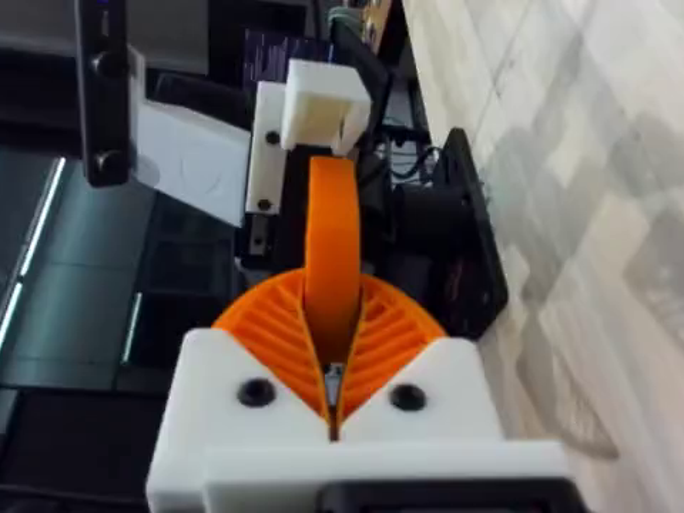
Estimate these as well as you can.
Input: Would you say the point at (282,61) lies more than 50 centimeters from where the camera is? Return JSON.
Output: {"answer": true}
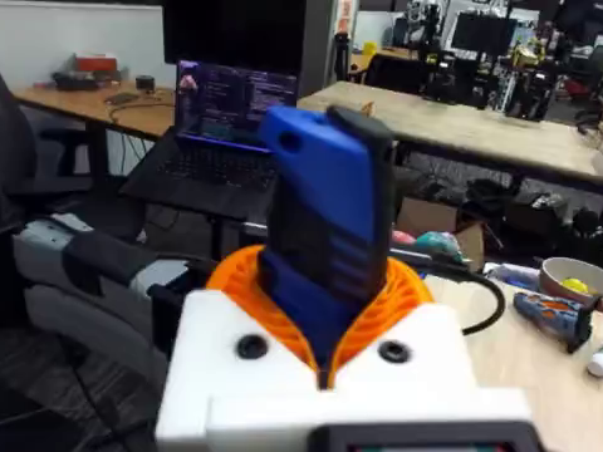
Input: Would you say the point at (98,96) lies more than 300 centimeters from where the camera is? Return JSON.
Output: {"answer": false}
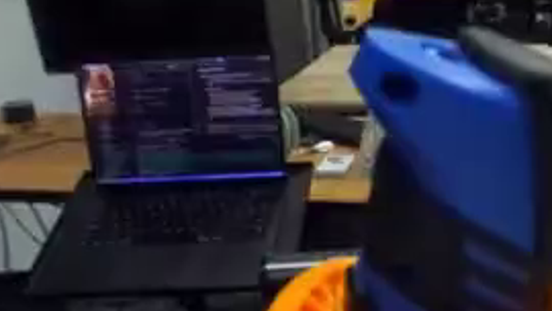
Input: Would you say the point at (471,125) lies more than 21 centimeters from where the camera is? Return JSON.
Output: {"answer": false}
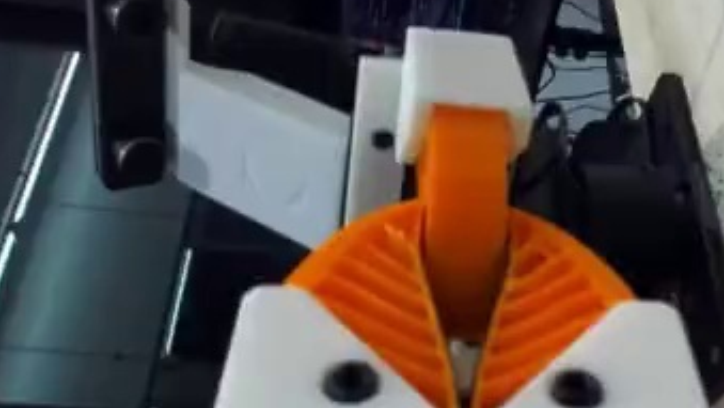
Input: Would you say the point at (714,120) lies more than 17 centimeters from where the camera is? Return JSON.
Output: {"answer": true}
